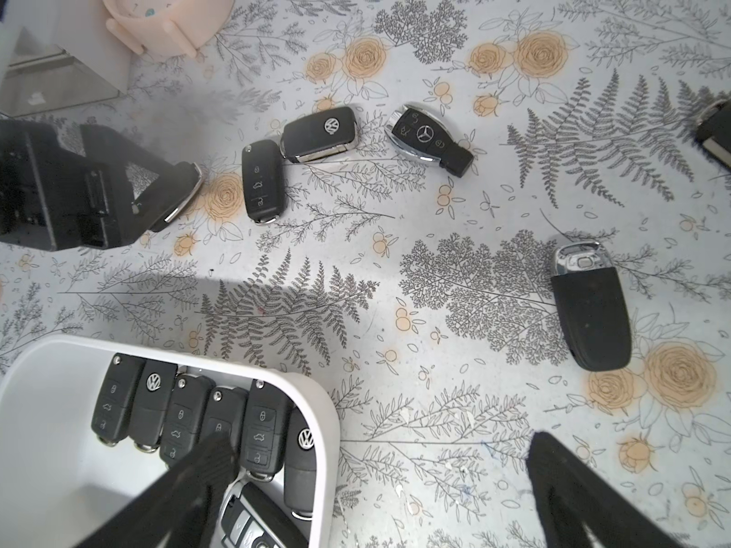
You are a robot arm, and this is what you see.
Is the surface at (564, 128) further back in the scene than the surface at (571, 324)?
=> yes
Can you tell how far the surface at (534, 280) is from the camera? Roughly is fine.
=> Somewhere near 0.22 meters.
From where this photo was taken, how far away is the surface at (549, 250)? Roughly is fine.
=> Around 0.22 meters.
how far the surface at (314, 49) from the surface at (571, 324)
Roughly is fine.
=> My estimate is 0.31 meters.
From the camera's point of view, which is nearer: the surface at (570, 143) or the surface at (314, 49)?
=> It looks like the surface at (570, 143) is nearer.
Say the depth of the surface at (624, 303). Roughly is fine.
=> 0.19 meters.
